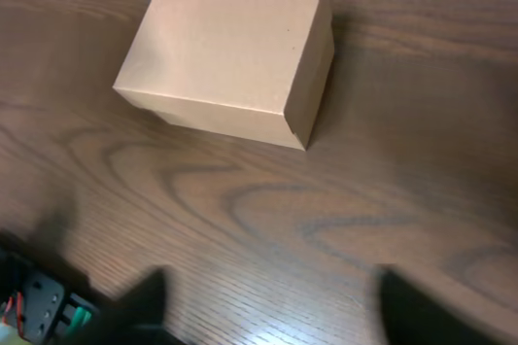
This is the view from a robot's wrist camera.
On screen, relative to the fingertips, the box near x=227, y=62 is higher.
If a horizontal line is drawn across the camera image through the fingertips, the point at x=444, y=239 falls above it.
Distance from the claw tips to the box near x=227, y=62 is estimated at 0.245 m.
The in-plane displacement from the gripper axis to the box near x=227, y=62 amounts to 0.040 m left and 0.043 m up.
